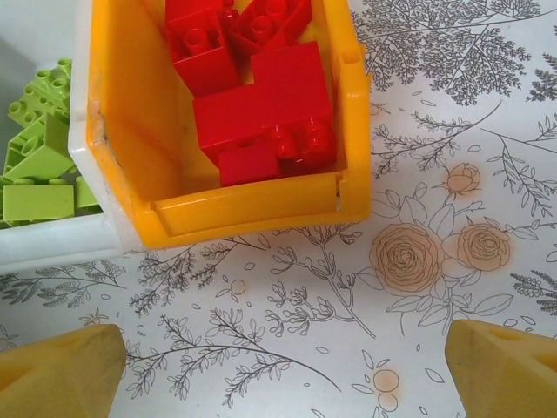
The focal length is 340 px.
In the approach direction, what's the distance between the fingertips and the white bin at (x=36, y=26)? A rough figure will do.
197 mm forward.

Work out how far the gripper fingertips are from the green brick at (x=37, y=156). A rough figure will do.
It measures 172 mm.

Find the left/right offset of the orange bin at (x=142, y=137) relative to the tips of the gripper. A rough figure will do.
About 73 mm left, I think.

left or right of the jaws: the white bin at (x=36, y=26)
Left, as far as I can tell.

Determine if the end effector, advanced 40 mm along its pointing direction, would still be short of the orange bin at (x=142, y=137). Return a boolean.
True

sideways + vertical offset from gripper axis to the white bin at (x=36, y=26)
You'd move 170 mm left and 88 mm up.

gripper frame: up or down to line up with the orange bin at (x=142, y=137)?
Shift up.

